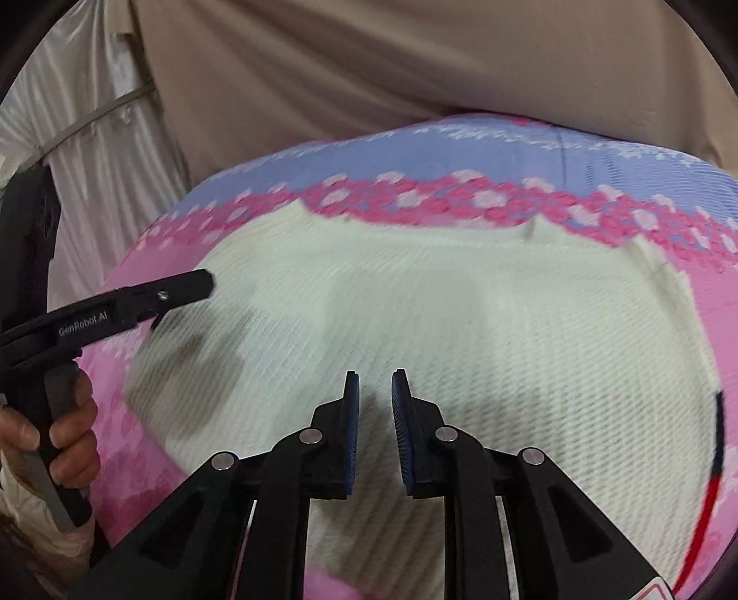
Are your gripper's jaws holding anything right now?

No, they're empty.

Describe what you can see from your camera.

A white ribbed knit item is spread out on a pink and blue patterned cloth, with beige fabric hanging behind it. My two black gripper jaws are in the foreground. On the left, a hand holds another black gripper device.

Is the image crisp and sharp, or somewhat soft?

Somewhat soft, with little fine detail.

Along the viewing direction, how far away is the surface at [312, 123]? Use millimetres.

529 millimetres

